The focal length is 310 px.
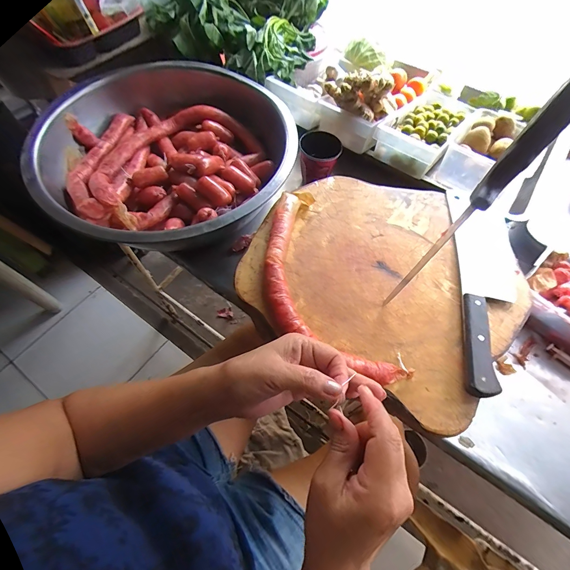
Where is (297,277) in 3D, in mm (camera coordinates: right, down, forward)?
(18, -11, 458)

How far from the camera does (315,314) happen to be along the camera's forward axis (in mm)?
431

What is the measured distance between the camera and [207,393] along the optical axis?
0.289 meters

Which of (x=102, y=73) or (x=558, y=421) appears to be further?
(x=102, y=73)

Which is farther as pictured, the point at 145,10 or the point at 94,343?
the point at 94,343

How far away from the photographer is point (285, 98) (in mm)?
666

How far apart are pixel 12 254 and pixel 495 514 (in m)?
1.887

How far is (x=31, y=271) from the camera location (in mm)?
1195

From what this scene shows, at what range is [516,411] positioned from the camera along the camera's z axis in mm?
469

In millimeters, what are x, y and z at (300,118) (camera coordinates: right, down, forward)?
(34, -363, 674)

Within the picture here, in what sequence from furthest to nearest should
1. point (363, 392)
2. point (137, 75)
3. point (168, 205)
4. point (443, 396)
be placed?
point (137, 75), point (168, 205), point (443, 396), point (363, 392)

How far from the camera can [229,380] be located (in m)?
0.269

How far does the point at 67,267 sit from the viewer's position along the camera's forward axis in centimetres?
125.7

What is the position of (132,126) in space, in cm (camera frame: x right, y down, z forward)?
(-32.9, -34.1, 66.6)

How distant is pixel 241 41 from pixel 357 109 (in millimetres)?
303

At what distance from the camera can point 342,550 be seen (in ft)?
0.716

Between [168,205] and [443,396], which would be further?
[168,205]

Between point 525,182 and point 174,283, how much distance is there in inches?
46.82

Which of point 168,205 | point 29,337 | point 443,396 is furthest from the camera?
point 29,337

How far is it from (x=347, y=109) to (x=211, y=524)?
69.7cm

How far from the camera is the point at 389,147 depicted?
0.622m

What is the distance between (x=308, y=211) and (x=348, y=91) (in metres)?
0.259

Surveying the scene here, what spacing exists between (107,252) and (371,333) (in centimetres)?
123.2
